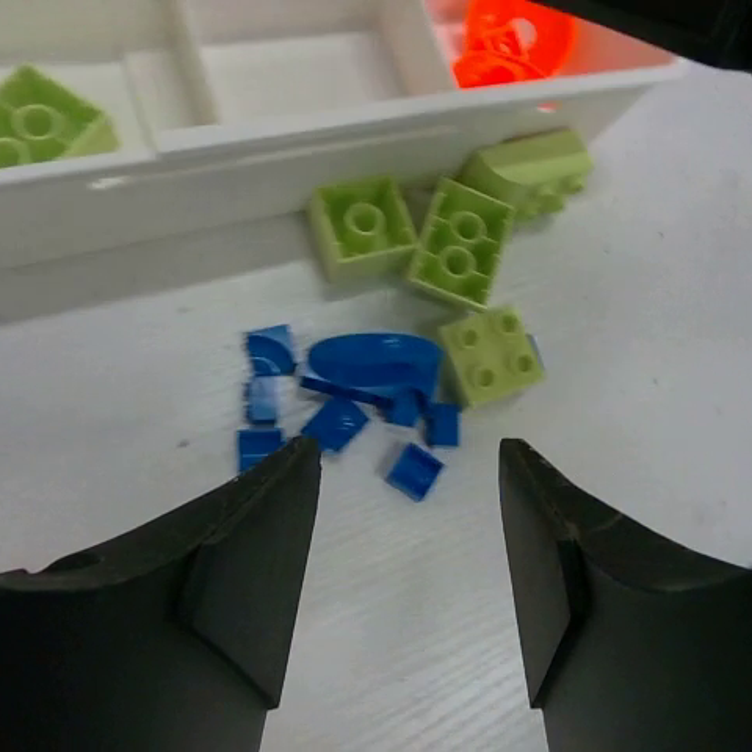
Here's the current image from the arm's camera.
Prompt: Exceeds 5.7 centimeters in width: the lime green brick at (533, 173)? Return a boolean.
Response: false

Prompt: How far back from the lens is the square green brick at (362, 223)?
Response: 23 centimeters

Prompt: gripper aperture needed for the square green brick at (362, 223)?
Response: 4 centimeters

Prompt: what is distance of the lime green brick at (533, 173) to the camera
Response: 24 centimeters

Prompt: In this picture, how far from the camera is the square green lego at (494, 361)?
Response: 23 centimeters

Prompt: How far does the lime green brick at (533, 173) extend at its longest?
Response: 5 centimeters

